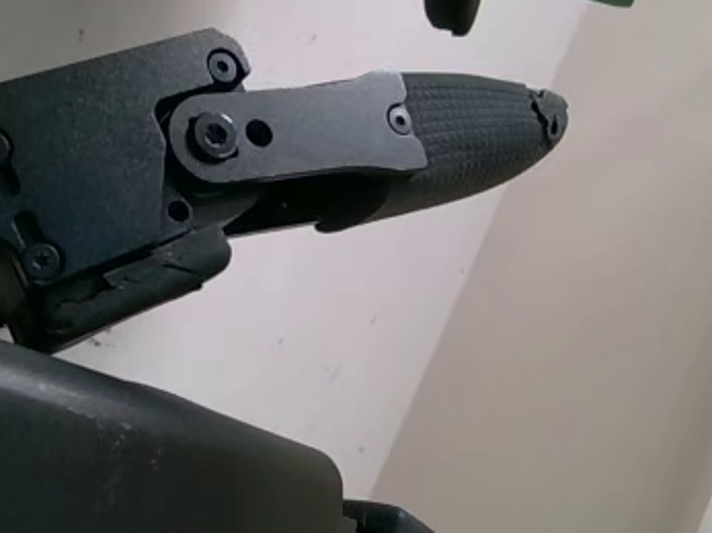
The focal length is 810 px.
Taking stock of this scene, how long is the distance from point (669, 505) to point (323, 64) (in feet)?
1.024

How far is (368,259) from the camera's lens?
449 mm

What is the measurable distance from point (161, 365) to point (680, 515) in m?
0.309

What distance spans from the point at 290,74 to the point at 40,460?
0.294 m

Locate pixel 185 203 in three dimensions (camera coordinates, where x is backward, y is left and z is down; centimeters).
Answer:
(-8.7, 1.9, -0.7)

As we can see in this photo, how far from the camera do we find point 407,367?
54.7cm

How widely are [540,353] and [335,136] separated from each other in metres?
0.452

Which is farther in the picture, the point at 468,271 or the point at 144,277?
the point at 468,271

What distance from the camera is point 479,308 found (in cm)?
55.4

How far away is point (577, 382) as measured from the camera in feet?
1.683

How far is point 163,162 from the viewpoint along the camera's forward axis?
85 millimetres

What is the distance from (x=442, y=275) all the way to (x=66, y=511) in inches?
19.64

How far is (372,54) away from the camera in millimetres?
388

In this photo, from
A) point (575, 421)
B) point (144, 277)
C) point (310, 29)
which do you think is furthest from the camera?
point (575, 421)

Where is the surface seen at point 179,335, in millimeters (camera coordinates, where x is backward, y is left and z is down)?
(-326, 73, 28)

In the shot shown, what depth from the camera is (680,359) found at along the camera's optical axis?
0.495m

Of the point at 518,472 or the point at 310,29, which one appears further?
the point at 518,472

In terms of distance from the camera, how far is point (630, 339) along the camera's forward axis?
1.675ft

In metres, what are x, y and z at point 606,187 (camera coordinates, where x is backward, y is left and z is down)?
(-0.552, -0.165, -0.053)

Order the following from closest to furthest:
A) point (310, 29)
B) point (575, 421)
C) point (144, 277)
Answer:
point (144, 277)
point (310, 29)
point (575, 421)

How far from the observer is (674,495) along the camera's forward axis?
468 millimetres

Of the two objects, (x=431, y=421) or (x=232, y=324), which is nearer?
(x=232, y=324)

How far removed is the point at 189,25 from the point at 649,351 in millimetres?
354
